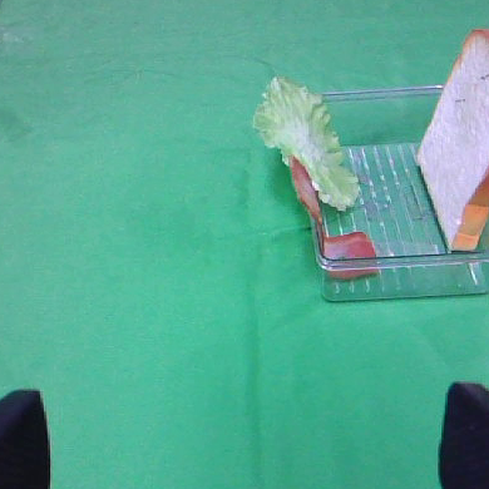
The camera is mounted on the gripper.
<question>Which way, right or left, should a helper shove the lettuce leaf, as seen by the camera, so the gap between it and the gripper shrinks?</question>
<answer>Left.</answer>
<question>Quick one, camera's view: which side of the lettuce leaf is closer to the gripper, right or left?</question>
<answer>Left.</answer>
